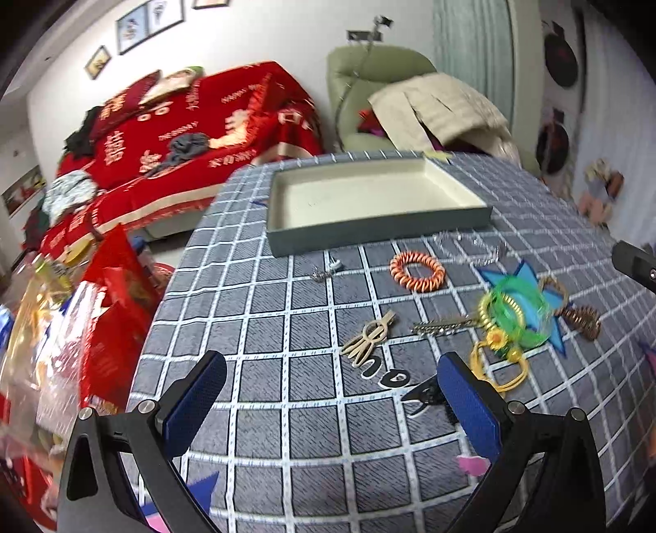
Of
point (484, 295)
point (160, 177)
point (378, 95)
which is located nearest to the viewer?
point (484, 295)

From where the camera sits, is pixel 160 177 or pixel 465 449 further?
pixel 160 177

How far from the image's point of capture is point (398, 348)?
19.0cm

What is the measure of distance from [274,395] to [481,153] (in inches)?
39.25

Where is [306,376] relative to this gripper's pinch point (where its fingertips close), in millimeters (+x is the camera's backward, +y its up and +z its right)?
(-49, -37, -18)

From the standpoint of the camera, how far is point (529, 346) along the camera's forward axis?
0.16 metres

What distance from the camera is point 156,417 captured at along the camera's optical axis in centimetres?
5.7

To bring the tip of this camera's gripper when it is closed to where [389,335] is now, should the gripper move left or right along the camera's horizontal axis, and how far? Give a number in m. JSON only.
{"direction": "right", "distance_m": 0.048}

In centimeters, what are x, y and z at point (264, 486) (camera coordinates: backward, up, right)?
(-11.9, -13.2, -4.3)

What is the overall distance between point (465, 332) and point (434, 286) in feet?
0.18

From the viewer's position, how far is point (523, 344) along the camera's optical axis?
0.16 m

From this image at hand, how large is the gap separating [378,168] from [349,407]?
408 millimetres

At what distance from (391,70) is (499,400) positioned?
162.2cm

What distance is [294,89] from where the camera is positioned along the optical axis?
4.238 feet

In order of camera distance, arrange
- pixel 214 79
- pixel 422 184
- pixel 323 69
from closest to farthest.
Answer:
1. pixel 422 184
2. pixel 214 79
3. pixel 323 69

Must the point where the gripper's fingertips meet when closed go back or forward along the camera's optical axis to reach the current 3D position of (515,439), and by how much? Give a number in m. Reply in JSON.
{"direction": "back", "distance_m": 0.084}

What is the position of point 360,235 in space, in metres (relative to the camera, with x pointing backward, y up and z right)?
(-0.278, 0.051, 0.033)

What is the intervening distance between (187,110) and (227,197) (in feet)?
4.87

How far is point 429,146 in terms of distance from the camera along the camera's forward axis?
697 millimetres

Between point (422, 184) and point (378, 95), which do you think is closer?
point (422, 184)

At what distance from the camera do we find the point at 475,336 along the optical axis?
18.7 centimetres

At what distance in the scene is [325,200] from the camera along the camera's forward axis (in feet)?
1.22

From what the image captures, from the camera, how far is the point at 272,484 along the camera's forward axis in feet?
0.39

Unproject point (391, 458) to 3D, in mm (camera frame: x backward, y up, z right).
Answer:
(-129, -113, 39)

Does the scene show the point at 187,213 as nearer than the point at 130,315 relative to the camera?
No

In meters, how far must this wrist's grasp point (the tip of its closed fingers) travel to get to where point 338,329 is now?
0.08

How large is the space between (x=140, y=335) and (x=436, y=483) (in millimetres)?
401
